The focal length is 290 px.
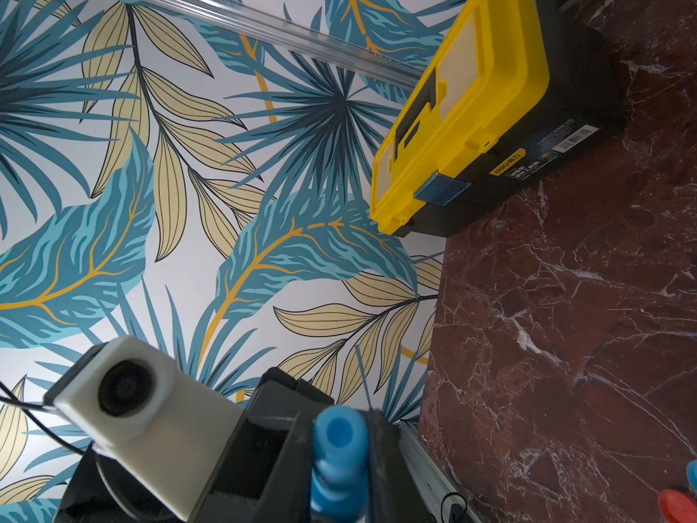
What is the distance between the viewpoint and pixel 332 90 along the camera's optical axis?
0.64 m

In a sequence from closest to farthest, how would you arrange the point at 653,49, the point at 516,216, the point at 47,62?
the point at 653,49
the point at 516,216
the point at 47,62

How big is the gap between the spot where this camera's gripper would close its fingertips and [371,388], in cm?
62.2

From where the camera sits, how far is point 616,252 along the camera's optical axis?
0.33 m

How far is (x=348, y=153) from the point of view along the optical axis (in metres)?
0.65

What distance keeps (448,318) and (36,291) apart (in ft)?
2.47

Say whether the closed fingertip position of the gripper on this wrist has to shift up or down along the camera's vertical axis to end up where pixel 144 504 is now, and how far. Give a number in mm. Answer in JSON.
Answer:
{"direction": "down", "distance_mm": 83}

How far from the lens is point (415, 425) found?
694 mm

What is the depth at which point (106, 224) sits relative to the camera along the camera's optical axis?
0.52m

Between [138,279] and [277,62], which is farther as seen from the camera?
[277,62]

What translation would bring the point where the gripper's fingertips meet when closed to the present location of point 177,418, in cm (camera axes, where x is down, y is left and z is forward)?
(2.2, 8.1, 4.6)

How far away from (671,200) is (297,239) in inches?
21.02

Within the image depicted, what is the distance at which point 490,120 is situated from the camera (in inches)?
12.44

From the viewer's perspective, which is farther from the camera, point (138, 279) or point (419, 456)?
point (419, 456)

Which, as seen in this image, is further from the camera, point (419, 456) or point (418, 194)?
point (419, 456)

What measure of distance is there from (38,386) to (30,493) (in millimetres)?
177

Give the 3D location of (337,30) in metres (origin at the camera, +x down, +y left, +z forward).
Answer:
(-0.438, 0.024, 0.588)

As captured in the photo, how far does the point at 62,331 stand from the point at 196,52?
54.9cm

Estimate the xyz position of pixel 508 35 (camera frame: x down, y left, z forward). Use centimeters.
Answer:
(-21.2, -16.0, 29.7)

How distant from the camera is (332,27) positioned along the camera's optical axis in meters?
0.58

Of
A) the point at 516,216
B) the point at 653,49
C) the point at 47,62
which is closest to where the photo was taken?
the point at 653,49

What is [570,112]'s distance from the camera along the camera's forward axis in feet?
1.03

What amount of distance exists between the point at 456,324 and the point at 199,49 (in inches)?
27.87

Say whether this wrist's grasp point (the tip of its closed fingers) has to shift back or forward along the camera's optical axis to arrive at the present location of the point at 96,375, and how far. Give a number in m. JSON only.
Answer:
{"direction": "forward", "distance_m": 0.018}

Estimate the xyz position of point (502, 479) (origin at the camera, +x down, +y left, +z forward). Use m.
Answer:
(0.281, -0.211, 0.417)

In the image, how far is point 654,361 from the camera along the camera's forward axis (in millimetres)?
284

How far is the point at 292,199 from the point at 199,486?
527mm
